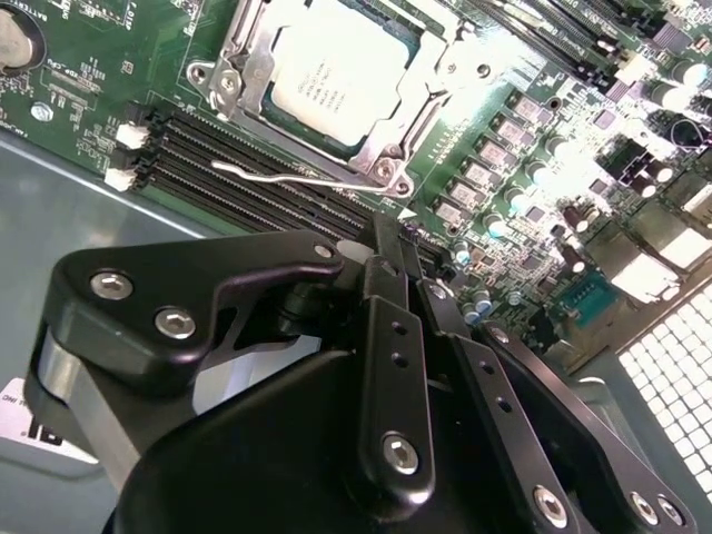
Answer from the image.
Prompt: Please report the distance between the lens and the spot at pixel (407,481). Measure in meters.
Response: Estimated at 0.060 m.

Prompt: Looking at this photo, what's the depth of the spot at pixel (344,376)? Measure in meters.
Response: It's 0.083 m away.

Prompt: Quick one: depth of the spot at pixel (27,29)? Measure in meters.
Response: It's roughly 0.160 m from the lens.

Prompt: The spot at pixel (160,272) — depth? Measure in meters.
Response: Roughly 0.079 m from the viewpoint.

